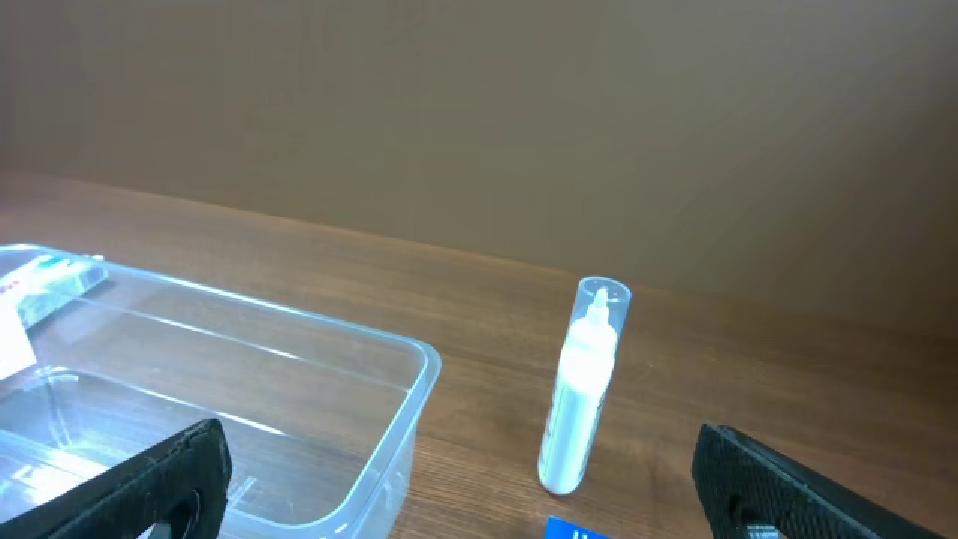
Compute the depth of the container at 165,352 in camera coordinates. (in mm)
The camera is 390mm from the container at 165,352.
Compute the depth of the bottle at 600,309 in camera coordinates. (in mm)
The camera is 269mm from the bottle at 600,309.
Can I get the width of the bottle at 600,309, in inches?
Roughly 1.1in.
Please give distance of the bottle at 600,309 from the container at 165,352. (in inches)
It comes to 13.6in.
